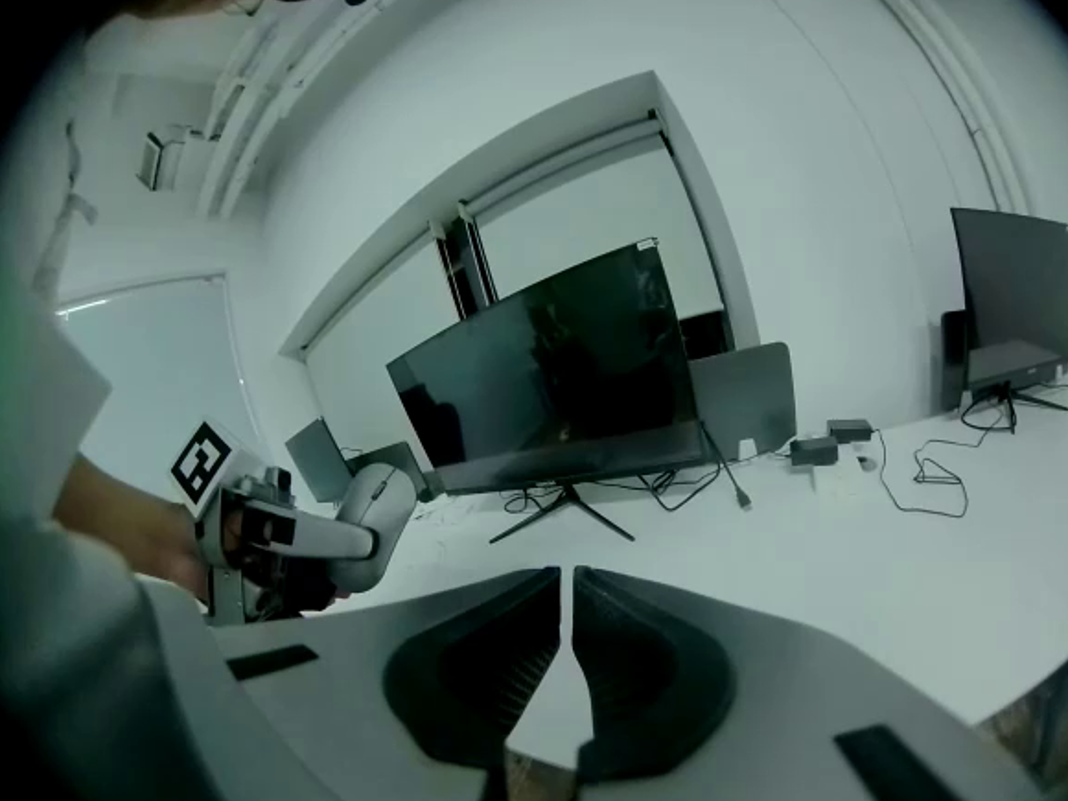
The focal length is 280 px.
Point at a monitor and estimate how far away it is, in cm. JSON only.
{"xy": [566, 383], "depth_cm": 45.9}
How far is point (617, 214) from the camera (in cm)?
69.3
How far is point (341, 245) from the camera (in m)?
0.790
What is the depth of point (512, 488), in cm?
60.3
